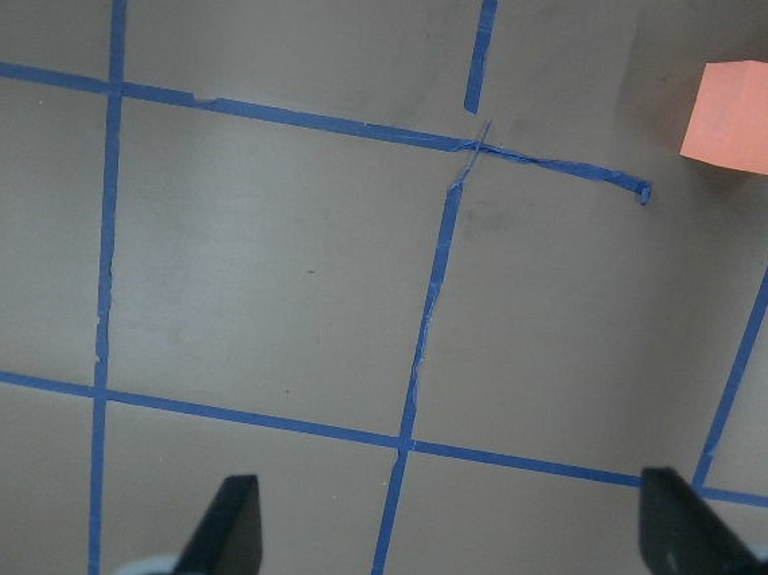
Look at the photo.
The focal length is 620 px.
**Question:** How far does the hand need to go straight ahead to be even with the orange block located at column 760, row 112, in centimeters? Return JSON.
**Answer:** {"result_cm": 21.9}

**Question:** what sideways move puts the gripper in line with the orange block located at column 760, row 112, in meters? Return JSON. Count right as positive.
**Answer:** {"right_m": 0.197}

